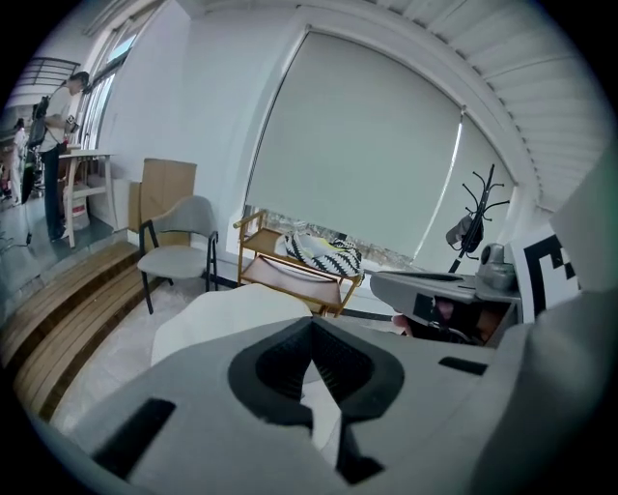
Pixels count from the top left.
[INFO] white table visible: yes
